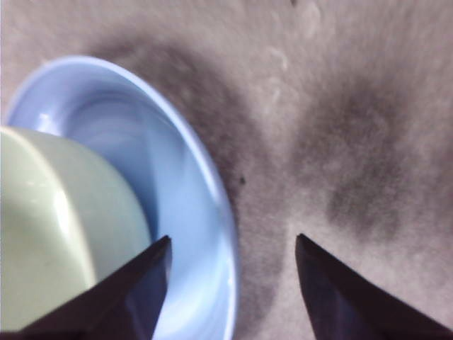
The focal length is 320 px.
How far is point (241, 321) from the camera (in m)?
0.162
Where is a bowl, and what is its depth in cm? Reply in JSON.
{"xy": [49, 234], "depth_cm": 20.3}
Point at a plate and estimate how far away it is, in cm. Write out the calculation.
Location: (178, 184)
Edges: (55, 61), (234, 325)
Apparent size = sqrt((234 - 55)^2 + (325 - 61)^2) = 319 px
Physical size ≈ 16.2 cm
Depth = focal length * physical size / apparent size = 320 * 16.2 / 319 = 16.3 cm
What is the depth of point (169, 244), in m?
0.118
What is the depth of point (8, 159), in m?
0.170
